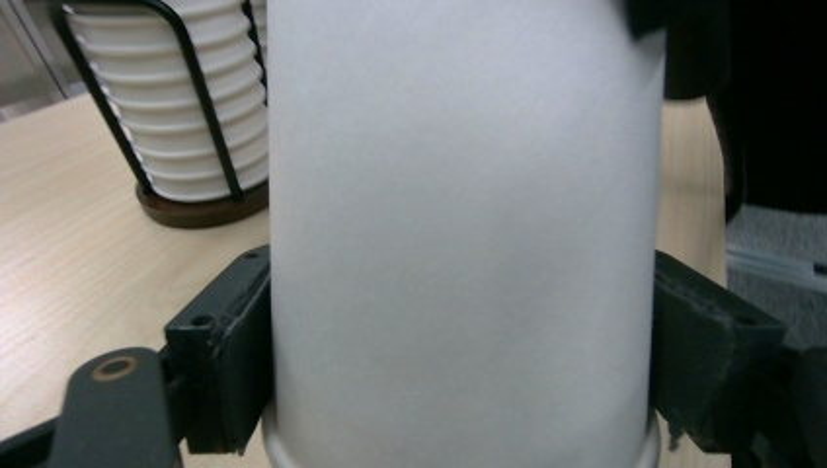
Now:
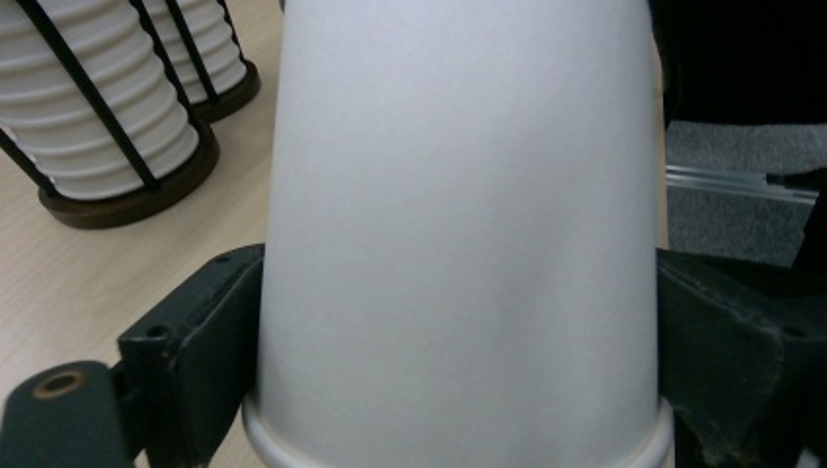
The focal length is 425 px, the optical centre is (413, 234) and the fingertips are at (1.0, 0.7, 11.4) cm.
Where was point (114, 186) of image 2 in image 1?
[204, 191]
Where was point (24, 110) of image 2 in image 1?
[147, 117]
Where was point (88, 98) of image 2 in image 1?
[205, 112]
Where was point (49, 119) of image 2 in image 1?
[166, 127]
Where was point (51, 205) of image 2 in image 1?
[145, 201]
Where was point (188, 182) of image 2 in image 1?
[266, 196]
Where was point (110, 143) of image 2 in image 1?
[211, 153]
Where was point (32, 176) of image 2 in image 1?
[135, 172]
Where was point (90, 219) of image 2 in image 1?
[177, 218]
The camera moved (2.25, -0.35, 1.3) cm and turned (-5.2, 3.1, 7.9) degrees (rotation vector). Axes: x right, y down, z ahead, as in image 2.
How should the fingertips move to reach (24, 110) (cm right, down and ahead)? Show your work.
Same point in image 1: (147, 117)
Lens distortion: small
Corrected for the turn = (147, 117) rotated by (5.2, -3.1, -7.9) degrees = (89, 111)
Disparity in x = 89 - 24 = 65 px
Pixels from centre = 89 - 413 = -324 px
Depth = (focal length * move right - pixels from centre * move ahead) / disparity = (425 * 2.25 - (-324) * 1.3) / 65 = (956.25 - (-421.2)) / 65 = 1377.45 / 65 = 21.2 cm
Right of the camera ≈ -19.6 cm
Down from the camera ≈ -6.3 cm
Offset = (right, down, depth) - fingertips = (-19.6, -6.3, 21.2) - (1.0, 0.7, 11.4) = (-20.6, -7.0, 9.8) cm
Between the fingers? no
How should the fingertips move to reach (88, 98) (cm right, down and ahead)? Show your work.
Same point in image 1: (205, 112)
Lens distortion: small
Corrected for the turn = (205, 112) rotated by (5.2, -3.1, -7.9) degrees = (151, 98)
Disparity in x = 151 - 88 = 63 px
Pixels from centre = 151 - 413 = -262 px
Depth = (focal length * move right - pixels from centre * move ahead) / disparity = (425 * 2.25 - (-262) * 1.3) / 63 = (956.25 - (-340.6)) / 63 = 1296.85 / 63 = 20.6 cm
Right of the camera ≈ -15.9 cm
Down from the camera ≈ -6.7 cm
Offset = (right, down, depth) - fingertips = (-15.9, -6.7, 20.6) - (1.0, 0.7, 11.4) = (-16.9, -7.4, 9.2) cm
Between the fingers? no
